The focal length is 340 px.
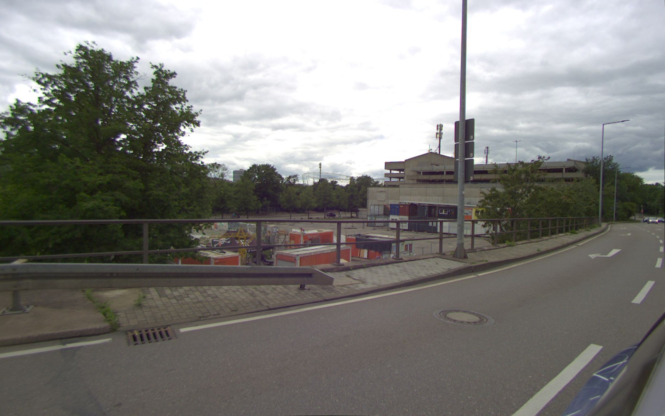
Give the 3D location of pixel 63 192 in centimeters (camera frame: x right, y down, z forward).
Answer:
(-1049, -46, 1363)

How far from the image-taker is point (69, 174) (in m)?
12.5

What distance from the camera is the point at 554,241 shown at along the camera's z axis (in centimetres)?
1615

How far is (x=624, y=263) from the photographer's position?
10422 mm

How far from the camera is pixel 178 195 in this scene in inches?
633

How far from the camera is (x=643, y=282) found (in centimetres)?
784

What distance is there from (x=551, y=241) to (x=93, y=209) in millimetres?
19292

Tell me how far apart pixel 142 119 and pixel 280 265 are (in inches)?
491

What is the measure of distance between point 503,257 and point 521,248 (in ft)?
9.79

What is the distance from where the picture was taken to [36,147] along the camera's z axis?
571 inches

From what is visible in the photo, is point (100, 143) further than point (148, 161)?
No

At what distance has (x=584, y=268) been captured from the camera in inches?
375

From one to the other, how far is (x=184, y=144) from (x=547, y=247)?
16942 millimetres

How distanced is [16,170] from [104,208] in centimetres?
392

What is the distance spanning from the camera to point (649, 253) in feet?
43.8

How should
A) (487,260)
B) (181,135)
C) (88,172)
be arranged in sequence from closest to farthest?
(487,260) → (88,172) → (181,135)

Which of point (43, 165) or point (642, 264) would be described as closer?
point (642, 264)

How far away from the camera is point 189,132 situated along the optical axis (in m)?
17.8

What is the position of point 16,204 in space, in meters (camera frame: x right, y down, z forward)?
(-11.28, 0.00, 12.46)

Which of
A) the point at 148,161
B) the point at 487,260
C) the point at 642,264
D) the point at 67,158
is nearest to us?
the point at 487,260

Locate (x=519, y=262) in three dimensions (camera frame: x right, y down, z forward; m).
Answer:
(5.87, 1.73, 10.58)

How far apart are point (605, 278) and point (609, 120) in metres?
39.6

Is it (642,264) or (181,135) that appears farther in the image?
(181,135)
